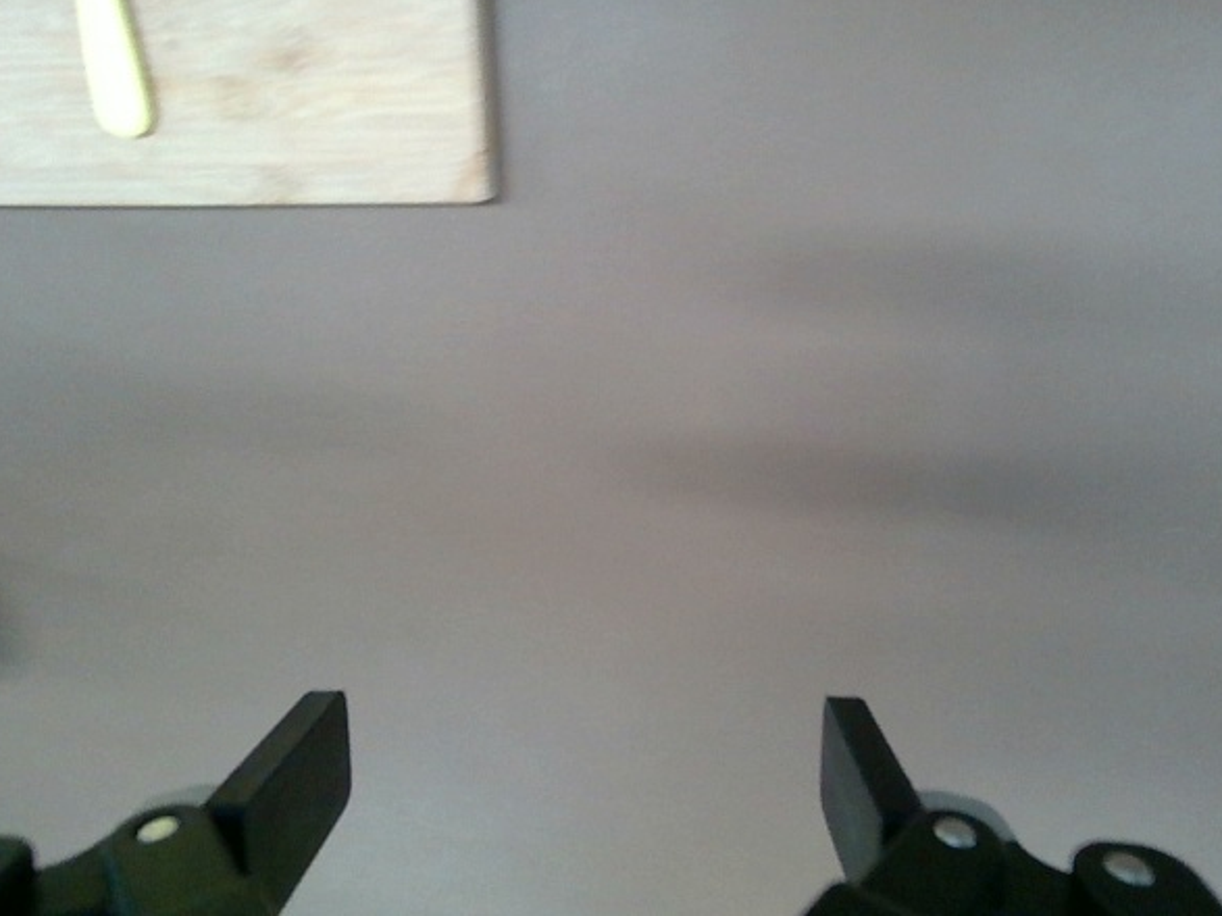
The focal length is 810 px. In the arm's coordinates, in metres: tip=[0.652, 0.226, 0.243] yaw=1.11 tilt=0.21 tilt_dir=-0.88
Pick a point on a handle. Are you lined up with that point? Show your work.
Handle: pixel (113, 61)
Going straight down, the gripper lands at: (664, 389)
Offset right in the image ≈ -0.239 m
Offset up in the image ≈ 0.151 m
Image right, in the arm's axes = (cos(yaw), sin(yaw)) = (cos(1.11), sin(1.11)) = (0.445, 0.896)
Image up, in the arm's axes = (-sin(yaw), cos(yaw)) = (-0.896, 0.445)
Move = offset right * image right + offset up * image up = -0.239 * (0.445, 0.896) + 0.151 * (-0.896, 0.445) = (-0.242, -0.147) m
New position = tip + move = (0.652, 0.226) + (-0.242, -0.147) = (0.410, 0.079) m
Distance to move = sqrt((-0.242)^2 + (-0.147)^2) = 0.283 m
Lined up (within 0.02 m)? 0.283 >= 0.02, so no
